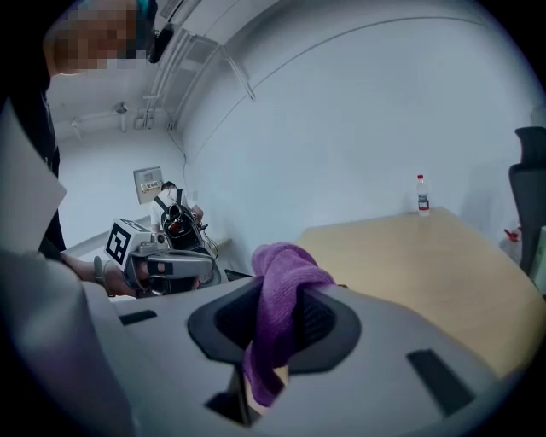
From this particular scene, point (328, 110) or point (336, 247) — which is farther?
point (328, 110)

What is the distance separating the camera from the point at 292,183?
1.076 metres

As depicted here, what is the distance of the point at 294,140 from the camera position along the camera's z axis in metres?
0.942

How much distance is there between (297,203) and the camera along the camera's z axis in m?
1.104

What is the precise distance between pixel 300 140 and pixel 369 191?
64.0 cm

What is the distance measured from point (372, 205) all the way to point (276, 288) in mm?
974

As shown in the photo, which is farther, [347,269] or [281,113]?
[281,113]

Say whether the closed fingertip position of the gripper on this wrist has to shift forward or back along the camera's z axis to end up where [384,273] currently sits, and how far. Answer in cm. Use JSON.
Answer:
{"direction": "forward", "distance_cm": 22.9}

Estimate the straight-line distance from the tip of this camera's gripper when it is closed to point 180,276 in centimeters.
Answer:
14.7

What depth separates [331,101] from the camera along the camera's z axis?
27.17 inches

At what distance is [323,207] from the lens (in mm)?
984

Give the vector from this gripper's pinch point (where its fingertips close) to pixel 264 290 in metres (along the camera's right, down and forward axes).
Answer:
(-0.003, 0.005, -0.018)

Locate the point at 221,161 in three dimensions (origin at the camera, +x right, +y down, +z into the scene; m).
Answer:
(-0.712, -0.678, 1.511)

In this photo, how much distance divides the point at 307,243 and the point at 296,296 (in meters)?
0.756

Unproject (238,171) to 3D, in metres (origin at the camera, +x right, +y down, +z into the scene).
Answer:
(-0.435, -0.484, 1.392)

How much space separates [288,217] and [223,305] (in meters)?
1.143

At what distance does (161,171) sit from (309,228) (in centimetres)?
256.2

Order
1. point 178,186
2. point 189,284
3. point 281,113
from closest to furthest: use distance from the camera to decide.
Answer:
1. point 189,284
2. point 281,113
3. point 178,186

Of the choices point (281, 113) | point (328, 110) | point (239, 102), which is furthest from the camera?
point (239, 102)

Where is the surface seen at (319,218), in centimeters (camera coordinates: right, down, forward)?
(35.5, 3.2, 102.7)

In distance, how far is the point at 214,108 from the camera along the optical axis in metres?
1.307

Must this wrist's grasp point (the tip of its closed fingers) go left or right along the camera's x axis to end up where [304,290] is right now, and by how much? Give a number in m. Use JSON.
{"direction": "right", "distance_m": 0.026}

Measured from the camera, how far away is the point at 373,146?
663 mm

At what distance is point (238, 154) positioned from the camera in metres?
1.317

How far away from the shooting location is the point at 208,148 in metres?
1.590

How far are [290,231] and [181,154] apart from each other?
253.2cm

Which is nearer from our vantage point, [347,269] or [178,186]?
[347,269]
